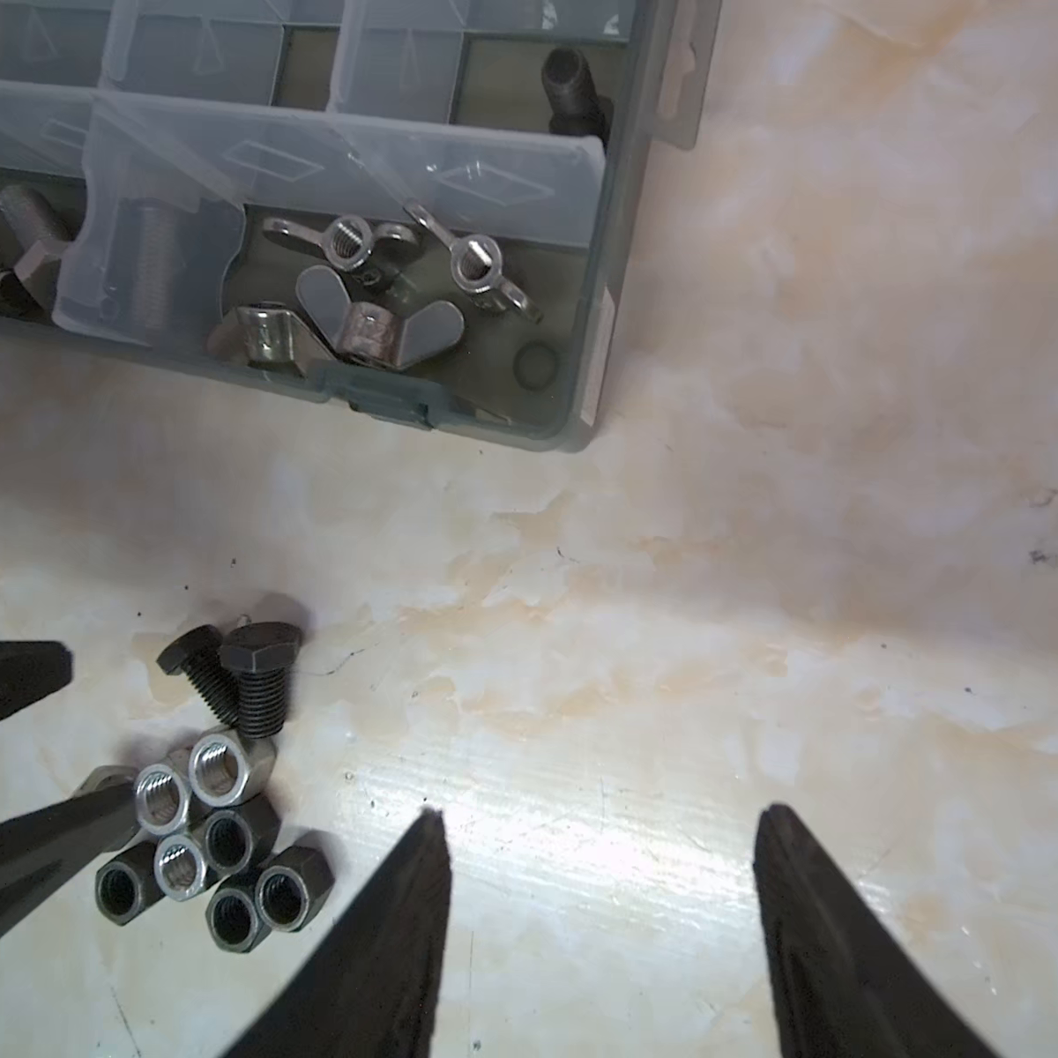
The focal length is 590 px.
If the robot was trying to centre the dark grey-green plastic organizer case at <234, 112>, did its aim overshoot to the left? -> no
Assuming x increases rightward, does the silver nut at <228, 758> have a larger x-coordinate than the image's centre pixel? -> no
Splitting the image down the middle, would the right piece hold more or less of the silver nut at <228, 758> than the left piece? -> less
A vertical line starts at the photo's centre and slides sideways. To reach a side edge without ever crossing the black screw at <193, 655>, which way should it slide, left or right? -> right
